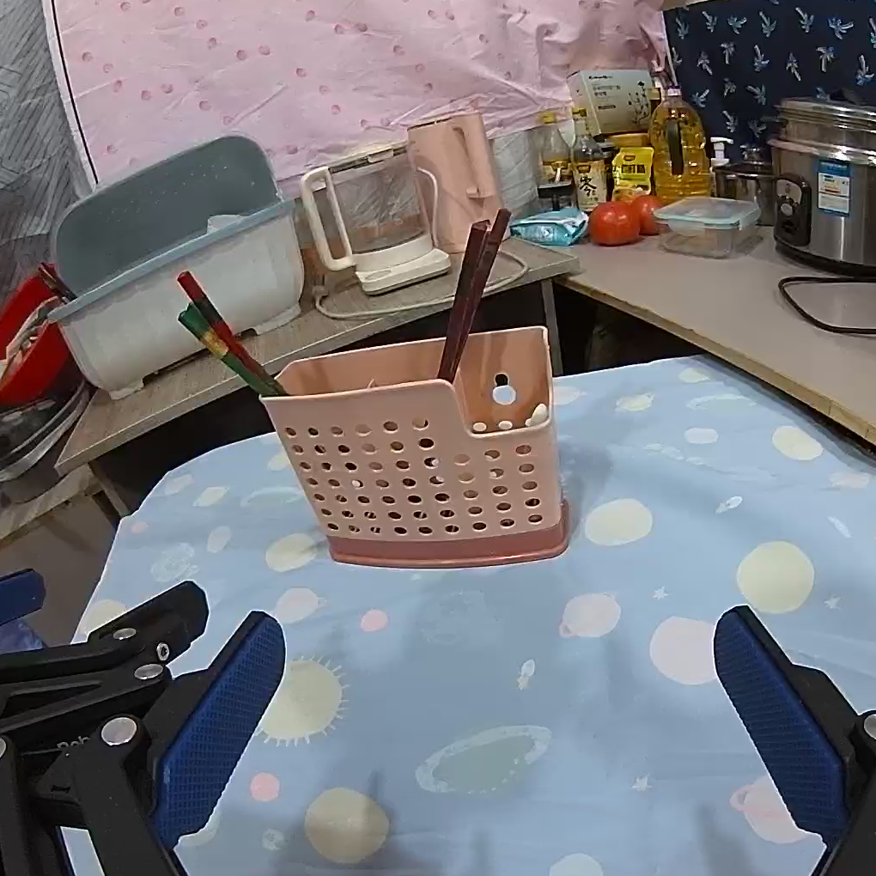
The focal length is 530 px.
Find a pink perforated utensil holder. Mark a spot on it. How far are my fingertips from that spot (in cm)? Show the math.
Where the fingertips would meet: pixel (505, 616), depth: about 12.9 cm
Pink perforated utensil holder: pixel (389, 459), depth: about 33.1 cm
Forward = object depth - fingertip depth = 33.1 - 12.9 = 20.2 cm
Right of the fingertips: about -7.1 cm
Down from the fingertips: about -4.3 cm
Straight-line distance = sqrt(forward^2 + right^2 + down^2) = sqrt(20.2^2 + (-7.1)^2 + (-4.3)^2) = 21.8 cm
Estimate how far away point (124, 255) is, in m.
0.72
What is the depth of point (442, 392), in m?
0.30
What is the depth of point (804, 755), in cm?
6.5
